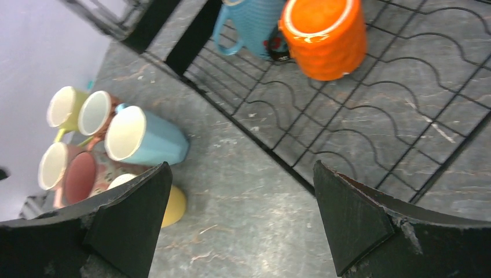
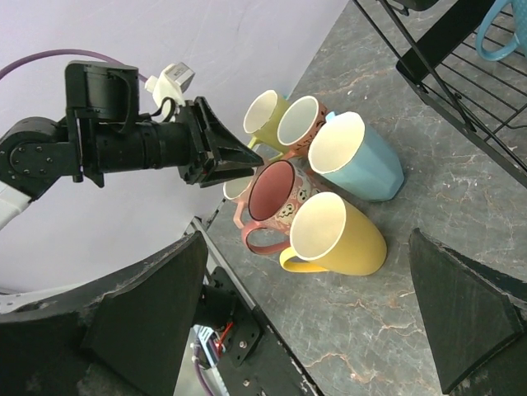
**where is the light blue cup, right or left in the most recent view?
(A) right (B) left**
(A)

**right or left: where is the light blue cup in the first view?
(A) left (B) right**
(A)

